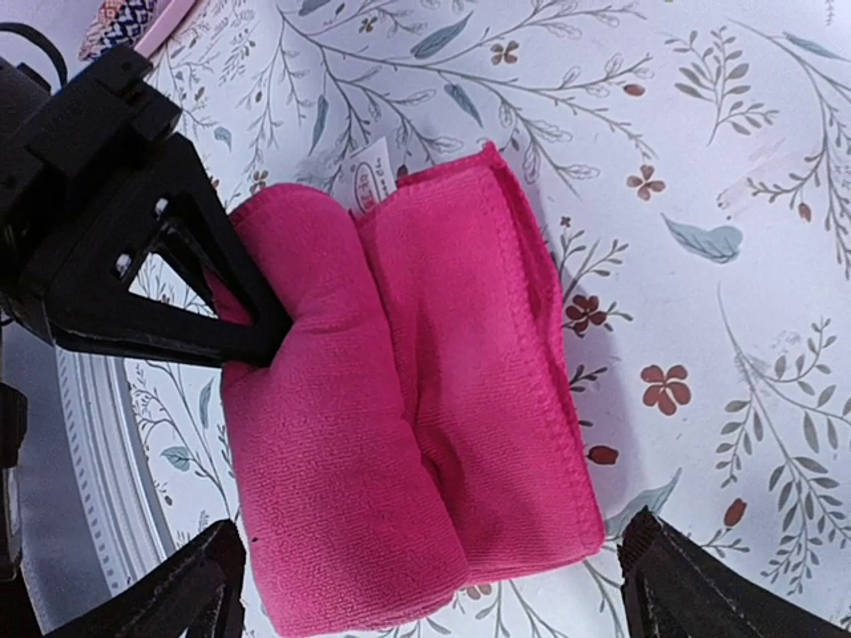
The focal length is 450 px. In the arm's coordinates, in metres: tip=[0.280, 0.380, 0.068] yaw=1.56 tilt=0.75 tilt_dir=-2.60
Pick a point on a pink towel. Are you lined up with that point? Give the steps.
Pink towel: at (408, 464)
Spot straight below the gripper: (491, 507)
Offset right in the image ≈ -0.019 m
Offset up in the image ≈ 0.016 m
Image right, in the arm's axes = (cos(yaw), sin(yaw)) = (cos(1.56), sin(1.56)) = (0.011, 1.000)
Image up, in the arm's axes = (-sin(yaw), cos(yaw)) = (-1.000, 0.011)
Move = offset right · image right + offset up · image up = -0.019 · (0.011, 1.000) + 0.016 · (-1.000, 0.011) = (-0.016, -0.019) m
New position = tip + move = (0.280, 0.380) + (-0.016, -0.019) = (0.264, 0.361) m
Distance to move = √((-0.016)² + (-0.019)²) = 0.025 m
Lined up (within 0.02 m)? 0.025 ≥ 0.02, so no
